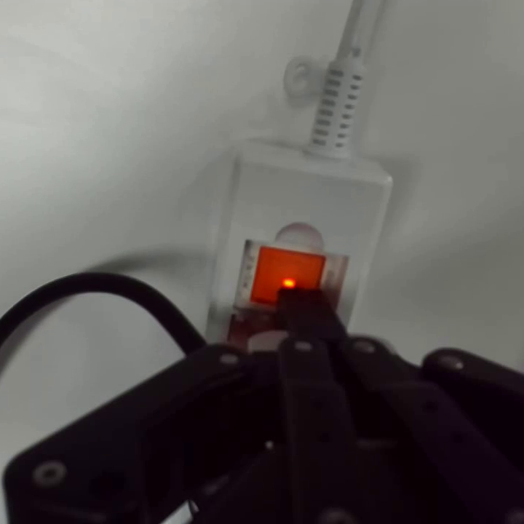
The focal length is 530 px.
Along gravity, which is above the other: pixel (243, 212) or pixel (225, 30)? Pixel (243, 212) is higher.
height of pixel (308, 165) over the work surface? Its height is 0.040 m.
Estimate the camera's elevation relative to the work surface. It's 0.200 m up.
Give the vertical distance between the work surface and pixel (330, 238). It's 0.041 m up.
